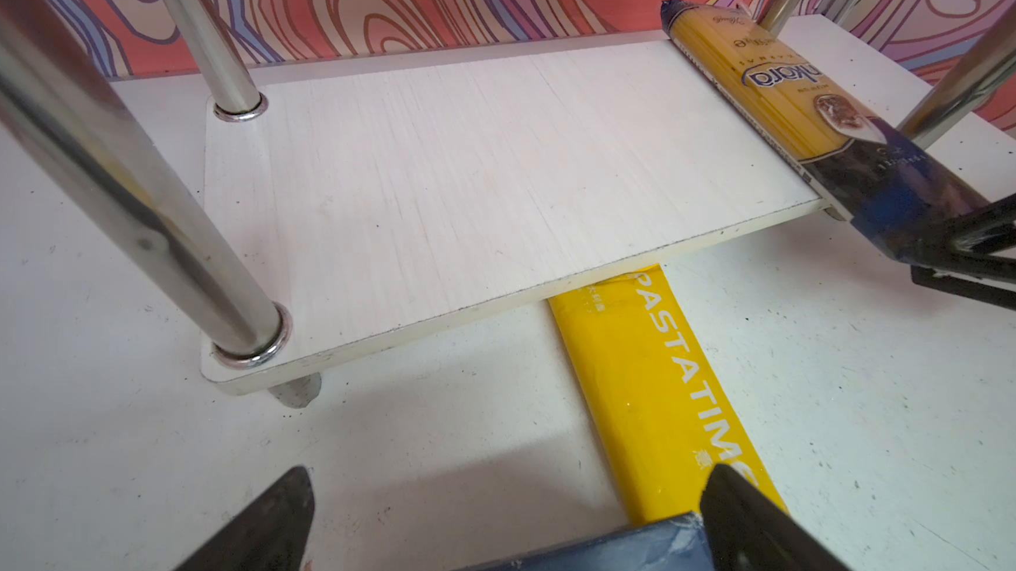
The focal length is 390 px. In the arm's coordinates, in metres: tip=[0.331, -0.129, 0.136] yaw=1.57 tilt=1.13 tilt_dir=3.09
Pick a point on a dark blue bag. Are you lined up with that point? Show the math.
Dark blue bag: at (792, 101)
Where the gripper would land if lowered vertically: (472, 543)
Gap right in the image ≈ 0.217 m
Gap up in the image ≈ 0.242 m
Image right, in the arm's axes = (cos(yaw), sin(yaw)) = (cos(1.57), sin(1.57)) = (0.001, 1.000)
Image up, in the arm's axes = (-sin(yaw), cos(yaw)) = (-1.000, 0.001)
Move = gap right · image right + gap up · image up = 0.217 · (0.001, 1.000) + 0.242 · (-1.000, 0.001) = (-0.242, 0.217) m
New position = tip + move = (0.331, -0.129) + (-0.242, 0.217) = (0.089, 0.088) m
Length of the move = √((-0.242)² + 0.217²) = 0.325 m
Lined up (within 0.02 m)? 0.325 ≥ 0.02, so no
